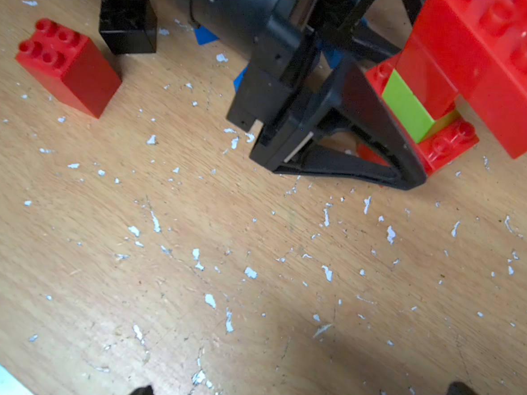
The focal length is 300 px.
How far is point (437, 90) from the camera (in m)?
0.13
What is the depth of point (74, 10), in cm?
23.2
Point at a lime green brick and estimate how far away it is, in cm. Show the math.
Location: (407, 109)
Edges: (387, 82), (426, 134)
Size in the image = √((426 - 387)² + (134 - 82)²) = 65 px
True size ≈ 3.1 cm
Distance from the camera = focal length · true size / size in the image = 300 · 3.1 / 65 = 14.3 cm
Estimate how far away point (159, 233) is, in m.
0.20
